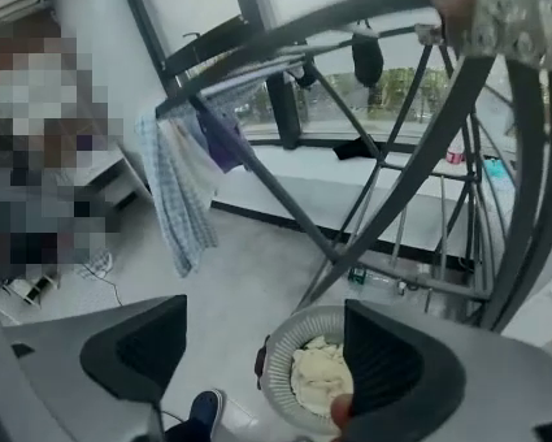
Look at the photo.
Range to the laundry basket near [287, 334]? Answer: approx. 21.8 inches
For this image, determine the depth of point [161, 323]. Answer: approx. 2.6 inches
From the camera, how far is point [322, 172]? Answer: approx. 32.7 inches
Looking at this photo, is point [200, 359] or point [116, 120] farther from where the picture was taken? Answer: point [116, 120]
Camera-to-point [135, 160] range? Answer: approx. 68.8 inches
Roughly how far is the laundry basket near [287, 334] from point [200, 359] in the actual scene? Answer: approx. 18.9 inches
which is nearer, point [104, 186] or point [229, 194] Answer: point [229, 194]
